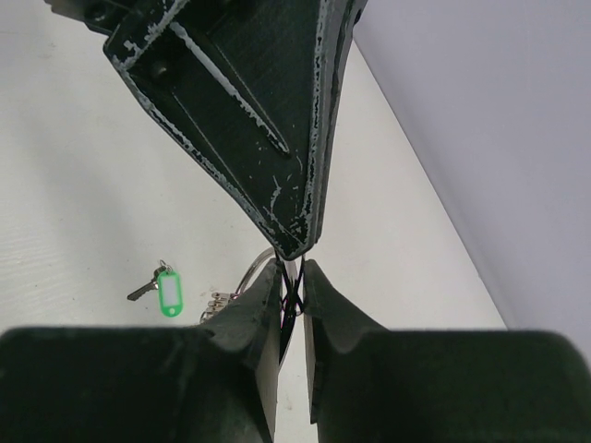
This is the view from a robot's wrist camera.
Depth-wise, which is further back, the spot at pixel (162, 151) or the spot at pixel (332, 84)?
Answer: the spot at pixel (162, 151)
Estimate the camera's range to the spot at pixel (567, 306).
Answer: 59.8 centimetres
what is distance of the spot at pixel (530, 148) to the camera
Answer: 59.1 centimetres
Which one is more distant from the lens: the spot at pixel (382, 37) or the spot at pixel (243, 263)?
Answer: the spot at pixel (382, 37)
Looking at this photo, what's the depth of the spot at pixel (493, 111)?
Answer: 62.2 centimetres
